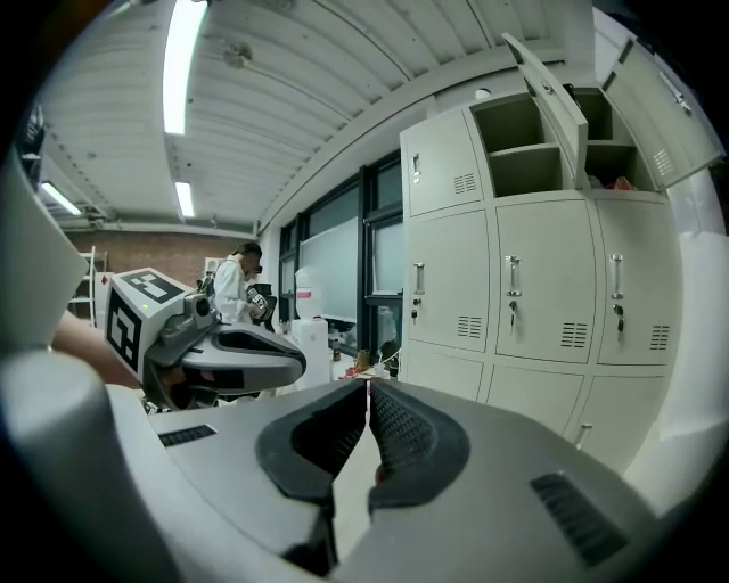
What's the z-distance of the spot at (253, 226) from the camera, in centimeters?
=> 384.6 centimeters
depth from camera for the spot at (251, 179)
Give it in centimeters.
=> 217.8 centimeters
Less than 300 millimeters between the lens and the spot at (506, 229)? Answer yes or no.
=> No
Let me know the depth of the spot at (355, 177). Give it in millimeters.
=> 1963 millimeters
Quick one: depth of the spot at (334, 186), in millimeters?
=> 2220 millimeters
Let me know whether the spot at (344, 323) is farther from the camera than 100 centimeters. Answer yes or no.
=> Yes
